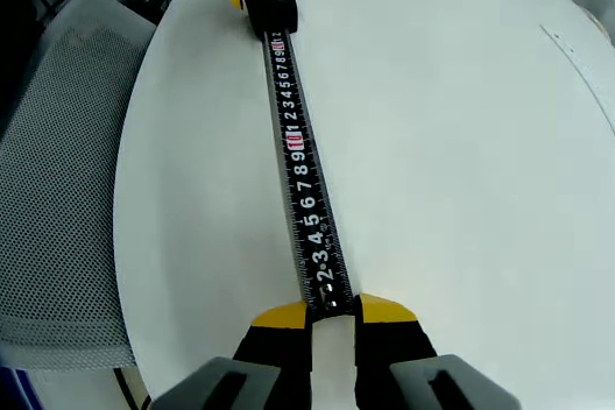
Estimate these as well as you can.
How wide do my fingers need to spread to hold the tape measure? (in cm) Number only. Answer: 2.2
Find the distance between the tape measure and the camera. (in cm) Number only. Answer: 12.1
